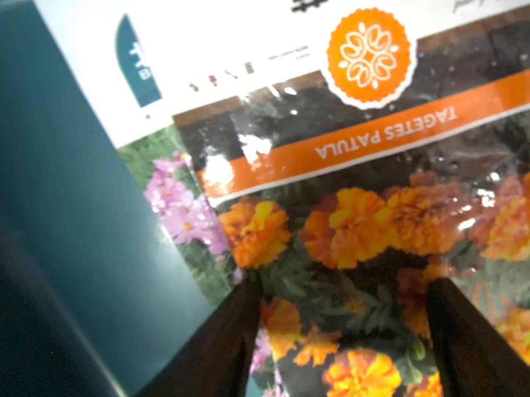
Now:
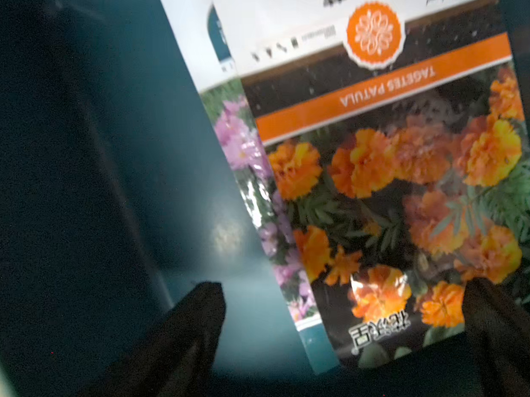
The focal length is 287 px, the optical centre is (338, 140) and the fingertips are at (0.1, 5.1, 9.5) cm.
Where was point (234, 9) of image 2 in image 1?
[157, 14]
